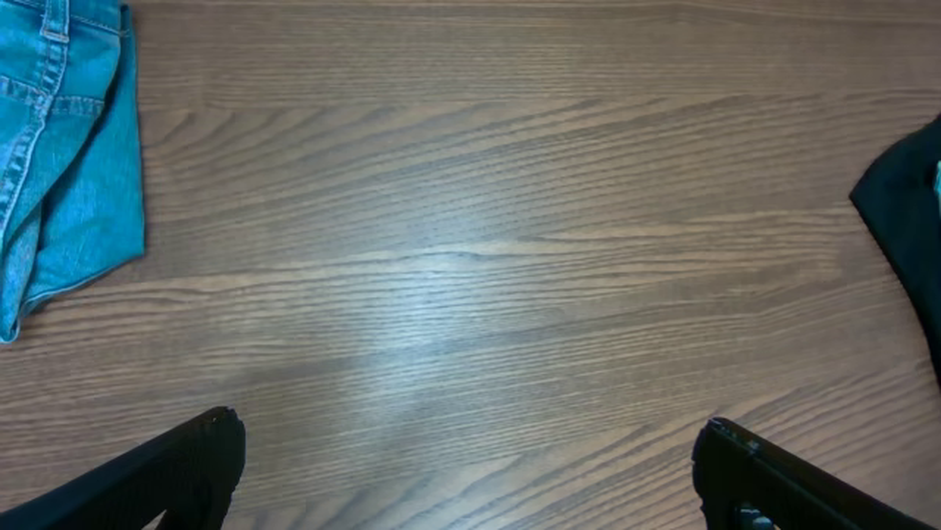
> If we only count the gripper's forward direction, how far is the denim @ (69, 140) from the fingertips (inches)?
8.9
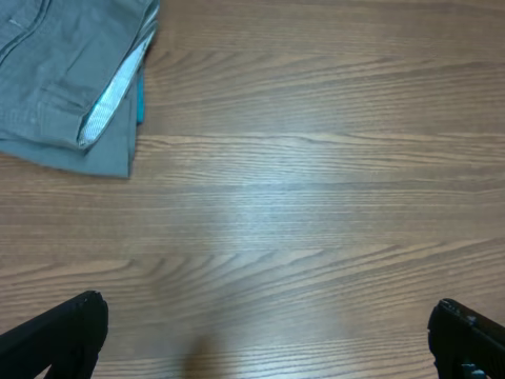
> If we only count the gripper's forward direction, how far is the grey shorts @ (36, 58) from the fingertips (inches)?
12.9
